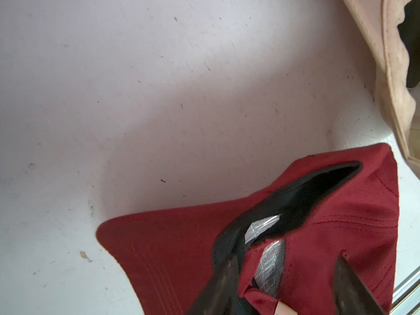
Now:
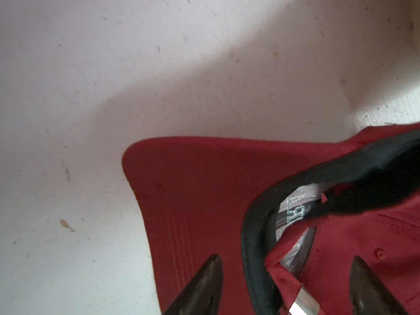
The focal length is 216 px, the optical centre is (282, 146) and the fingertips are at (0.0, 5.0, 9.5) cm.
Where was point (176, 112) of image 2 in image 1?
[192, 156]
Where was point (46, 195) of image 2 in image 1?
[70, 229]
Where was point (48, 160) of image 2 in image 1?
[75, 198]
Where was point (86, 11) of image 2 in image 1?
[124, 76]
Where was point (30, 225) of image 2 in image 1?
[51, 257]
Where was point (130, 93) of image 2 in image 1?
[154, 141]
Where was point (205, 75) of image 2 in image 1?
[219, 126]
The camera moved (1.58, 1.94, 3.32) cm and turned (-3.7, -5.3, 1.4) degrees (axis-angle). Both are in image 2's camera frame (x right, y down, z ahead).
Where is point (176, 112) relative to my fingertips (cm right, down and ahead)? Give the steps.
In image 1: (192, 156)
Lens distortion: small
Without the rotation = (192, 156) rotated by (3.7, 5.3, -1.4) degrees = (215, 144)
Disparity in x = 215 − 176 = 39 px
Pixels from centre = 215 − 282 = -67 px
Depth = (focal length × move right − pixels from centre × move ahead) / disparity = (216 × 1.58 − (-67) × 3.32) / 39 = (341.28 − (-222.44)) / 39 = 563.72 / 39 = 14.5 cm
Right of the camera ≈ -7.1 cm
Down from the camera ≈ -2.1 cm
From the fingertips = (right, down, depth) − fingertips = (-7.1, -2.1, 14.5) − (0.0, 5.0, 9.5) = (-7.1, -7.1, 5.0) cm
Would the fingertips close on that exact spot? no
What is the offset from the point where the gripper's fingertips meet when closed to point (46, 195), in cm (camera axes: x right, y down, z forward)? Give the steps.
In image 1: (70, 229)
Lens distortion: small
Without the rotation = (70, 229) rotated by (3.7, 5.3, -1.4) degrees = (112, 212)
Disparity in x = 112 − 46 = 66 px
Pixels from centre = 112 − 282 = -170 px
Depth = (focal length × move right − pixels from centre × move ahead) / disparity = (216 × 1.58 − (-170) × 3.32) / 66 = (341.28 − (-564.4)) / 66 = 905.68 / 66 = 13.7 cm
Right of the camera ≈ -15.0 cm
Down from the camera ≈ 2.9 cm
From the fingertips = (right, down, depth) − fingertips = (-15.0, 2.9, 13.7) − (0.0, 5.0, 9.5) = (-15.0, -2.1, 4.2) cm
Would the fingertips close on that exact spot? no
